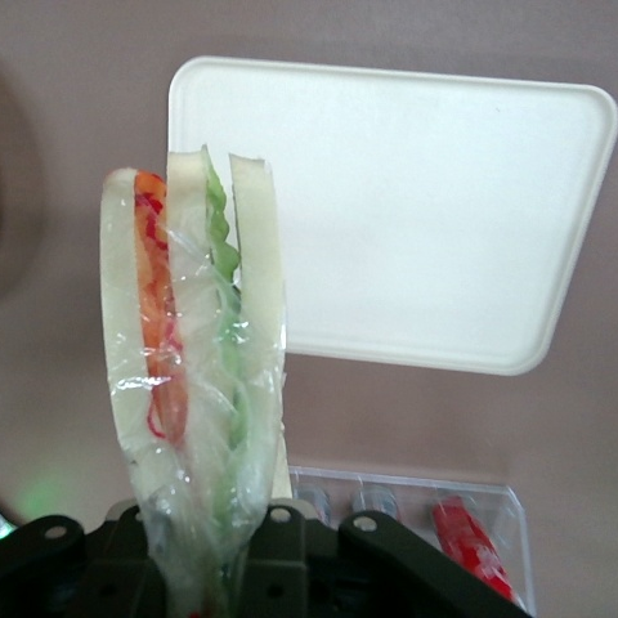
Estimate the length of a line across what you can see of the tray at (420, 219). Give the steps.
Real size ≈ 26.9 cm
Edge pixels: (375, 361), (397, 71)
Size in pixels = sqrt((397 - 375)^2 + (361 - 71)^2) = 291 px
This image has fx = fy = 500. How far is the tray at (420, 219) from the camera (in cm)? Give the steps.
Distance = focal length * real size / size in pixels = 500 * 26.9 / 291 = 46.2 cm
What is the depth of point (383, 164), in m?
0.443
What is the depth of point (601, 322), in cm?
47.7
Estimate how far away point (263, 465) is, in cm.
12.1
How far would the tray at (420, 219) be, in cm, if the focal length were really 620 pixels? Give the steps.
Distance = focal length * real size / size in pixels = 620 * 26.9 / 291 = 57.3 cm
